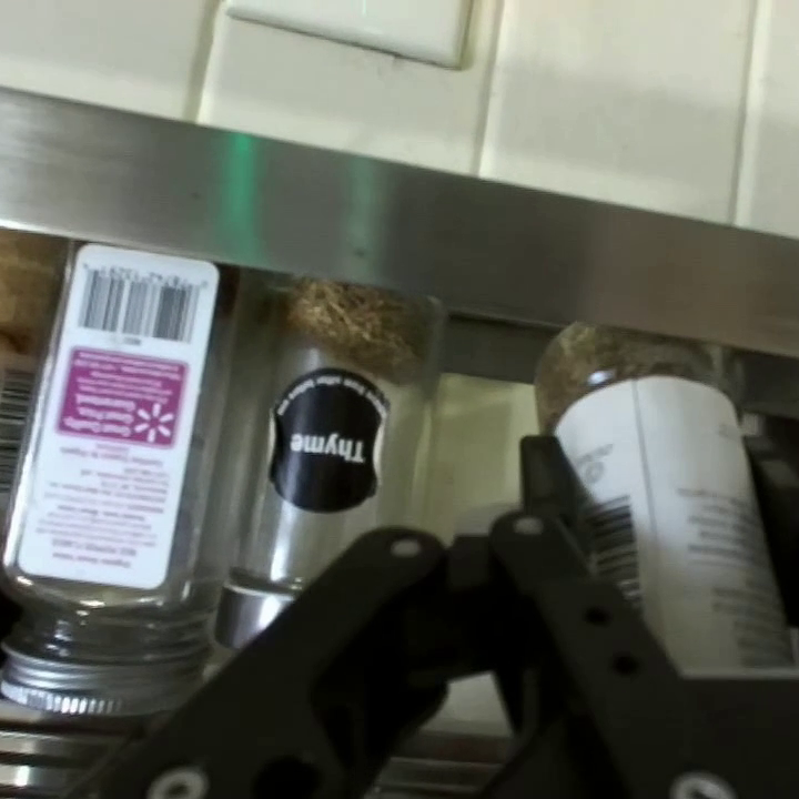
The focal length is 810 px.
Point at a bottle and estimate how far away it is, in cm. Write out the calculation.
Pixel: (634, 390)
Edge pixels: (582, 513), (752, 481)
Apparent span = √((752 − 582)² + (513 − 481)²) = 173 px
Physical span ≈ 3.1 cm
Depth = focal length × physical span ÷ apparent span = 810 × 3.1 ÷ 173 = 14.5 cm
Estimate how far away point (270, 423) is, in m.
0.180
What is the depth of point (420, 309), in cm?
19.1
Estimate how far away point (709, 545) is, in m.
0.135
